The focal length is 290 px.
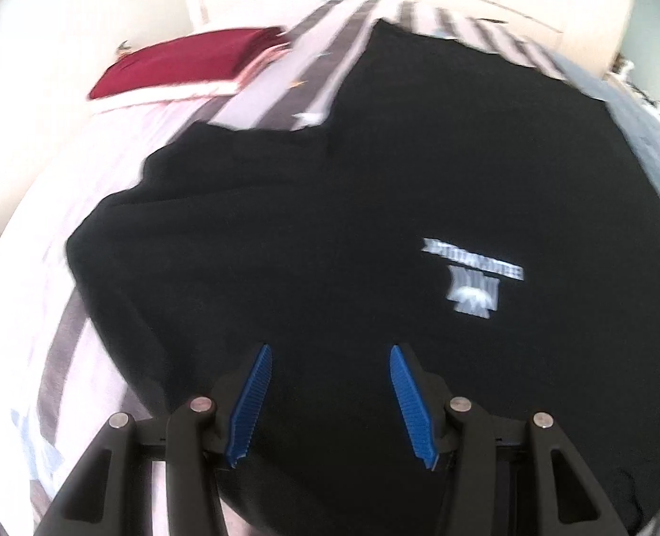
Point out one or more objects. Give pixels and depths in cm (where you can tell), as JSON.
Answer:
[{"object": "black T-shirt", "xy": [339, 226], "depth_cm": 15.7}, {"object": "white printed logo", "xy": [475, 276], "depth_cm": 14.1}, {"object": "bed", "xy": [102, 160]}]

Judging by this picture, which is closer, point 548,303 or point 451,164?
point 548,303

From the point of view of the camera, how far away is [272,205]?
16.6 cm

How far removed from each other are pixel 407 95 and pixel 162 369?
0.275 metres

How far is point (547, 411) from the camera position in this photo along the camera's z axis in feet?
0.343

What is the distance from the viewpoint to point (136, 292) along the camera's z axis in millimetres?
143

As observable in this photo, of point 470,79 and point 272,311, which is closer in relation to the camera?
point 272,311

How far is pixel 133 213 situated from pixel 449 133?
0.239 meters

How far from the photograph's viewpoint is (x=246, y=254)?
5.93 inches

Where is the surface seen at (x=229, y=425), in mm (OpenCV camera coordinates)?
(-25, 39, 64)

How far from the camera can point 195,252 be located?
153 mm

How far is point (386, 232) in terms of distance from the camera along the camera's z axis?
0.155 meters

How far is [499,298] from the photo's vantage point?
0.443 feet

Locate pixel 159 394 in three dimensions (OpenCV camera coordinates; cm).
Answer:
(-8.2, 6.0, 11.6)

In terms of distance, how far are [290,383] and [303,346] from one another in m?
0.017

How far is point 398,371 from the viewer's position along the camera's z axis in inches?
3.72

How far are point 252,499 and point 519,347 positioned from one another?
5.67 inches
